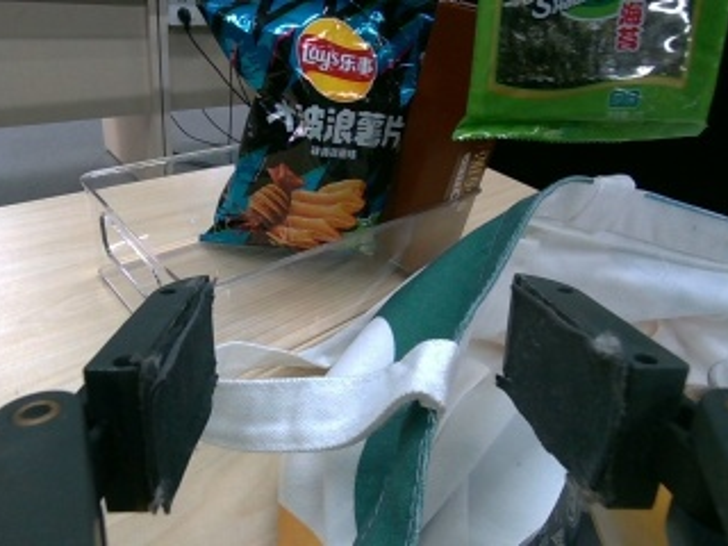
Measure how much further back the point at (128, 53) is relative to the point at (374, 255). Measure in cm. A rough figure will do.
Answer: approximately 106 centimeters
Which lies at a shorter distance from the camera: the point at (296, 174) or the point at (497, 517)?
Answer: the point at (497, 517)
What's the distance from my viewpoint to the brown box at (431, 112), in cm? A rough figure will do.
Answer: approximately 35 centimeters
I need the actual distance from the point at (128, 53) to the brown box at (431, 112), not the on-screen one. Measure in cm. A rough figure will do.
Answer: approximately 143 centimeters
